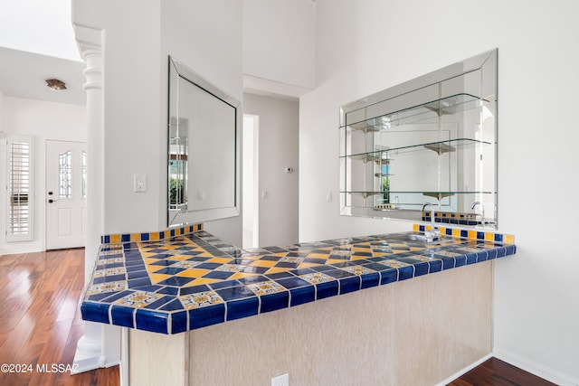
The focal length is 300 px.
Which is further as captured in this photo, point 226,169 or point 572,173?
point 226,169

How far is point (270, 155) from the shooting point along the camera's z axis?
4.79 m

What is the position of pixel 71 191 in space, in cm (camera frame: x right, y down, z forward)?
(-402, -3, 552)

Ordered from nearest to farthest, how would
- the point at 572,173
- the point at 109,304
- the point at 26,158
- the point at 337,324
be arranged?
1. the point at 109,304
2. the point at 337,324
3. the point at 572,173
4. the point at 26,158

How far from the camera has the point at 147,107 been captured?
6.28ft

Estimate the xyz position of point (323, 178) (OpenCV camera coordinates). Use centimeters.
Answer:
(39, -17, 349)

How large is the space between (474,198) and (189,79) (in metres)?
2.21

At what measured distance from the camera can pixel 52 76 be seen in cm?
407

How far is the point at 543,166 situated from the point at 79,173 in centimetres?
660

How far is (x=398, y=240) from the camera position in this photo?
79.1 inches

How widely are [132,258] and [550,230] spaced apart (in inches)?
89.2

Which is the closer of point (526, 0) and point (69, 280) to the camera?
point (526, 0)

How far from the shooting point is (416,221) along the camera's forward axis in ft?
8.13

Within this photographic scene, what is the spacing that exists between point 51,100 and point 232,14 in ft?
14.1

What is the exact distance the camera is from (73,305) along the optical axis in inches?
112

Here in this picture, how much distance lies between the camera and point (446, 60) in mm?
2260

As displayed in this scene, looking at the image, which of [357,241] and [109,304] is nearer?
[109,304]

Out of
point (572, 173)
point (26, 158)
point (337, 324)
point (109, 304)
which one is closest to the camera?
point (109, 304)

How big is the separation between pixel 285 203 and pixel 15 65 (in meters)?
3.96

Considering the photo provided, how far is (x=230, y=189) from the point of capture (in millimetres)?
2809

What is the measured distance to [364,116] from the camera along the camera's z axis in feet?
9.80

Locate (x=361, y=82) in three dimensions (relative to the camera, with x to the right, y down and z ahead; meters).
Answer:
(0.72, -1.10, 2.99)

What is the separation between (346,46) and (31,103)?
536 cm
